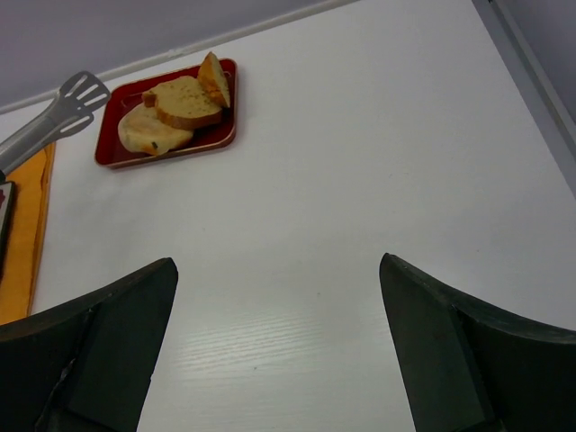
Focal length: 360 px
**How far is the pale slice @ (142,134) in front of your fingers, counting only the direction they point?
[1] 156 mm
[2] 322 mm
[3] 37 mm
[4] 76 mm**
[2]

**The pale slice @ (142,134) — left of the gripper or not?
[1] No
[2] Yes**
[2]

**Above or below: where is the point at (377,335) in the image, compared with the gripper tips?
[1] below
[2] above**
[1]

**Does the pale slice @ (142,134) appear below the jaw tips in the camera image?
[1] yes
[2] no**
[2]

